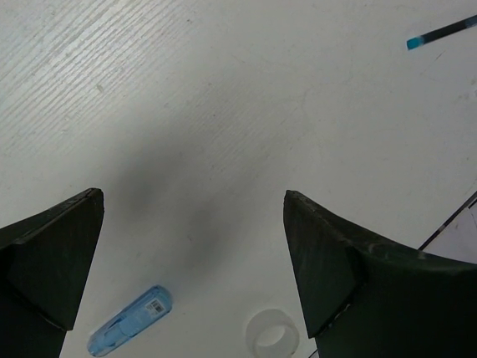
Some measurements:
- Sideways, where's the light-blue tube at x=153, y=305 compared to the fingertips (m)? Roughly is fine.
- 0.04 m to the left
